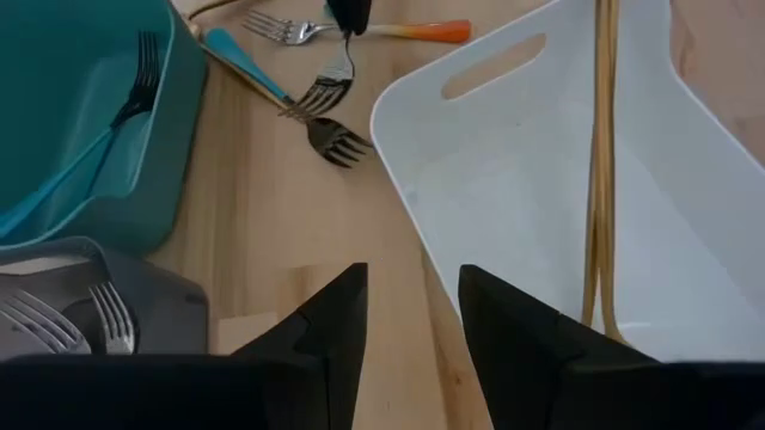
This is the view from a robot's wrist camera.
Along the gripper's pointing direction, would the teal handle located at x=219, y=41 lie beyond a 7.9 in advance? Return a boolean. true
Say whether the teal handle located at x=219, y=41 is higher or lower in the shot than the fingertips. higher
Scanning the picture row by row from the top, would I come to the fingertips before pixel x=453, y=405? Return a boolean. true
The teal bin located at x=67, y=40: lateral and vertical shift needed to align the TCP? 10.0 in to the left, 3.3 in up
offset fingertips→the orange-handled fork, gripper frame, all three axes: 3.4 in to the left, 3.6 in up, 9.5 in forward
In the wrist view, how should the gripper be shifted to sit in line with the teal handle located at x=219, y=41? 5.8 in to the left, 3.3 in up
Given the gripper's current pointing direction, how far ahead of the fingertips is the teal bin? 8.9 in
